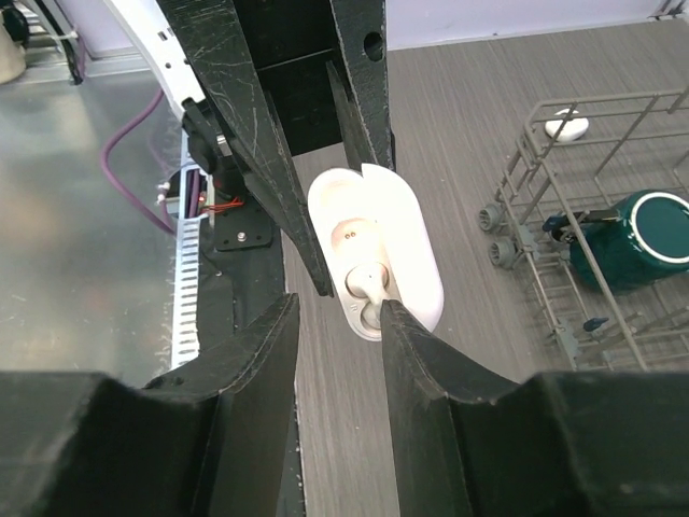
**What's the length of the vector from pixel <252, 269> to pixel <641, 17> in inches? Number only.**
32.3

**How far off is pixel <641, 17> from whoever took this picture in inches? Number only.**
29.6

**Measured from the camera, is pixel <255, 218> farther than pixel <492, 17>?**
No

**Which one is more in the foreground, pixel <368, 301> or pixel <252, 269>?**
pixel <368, 301>

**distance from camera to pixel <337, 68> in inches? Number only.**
6.2

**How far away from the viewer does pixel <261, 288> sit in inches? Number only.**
19.1

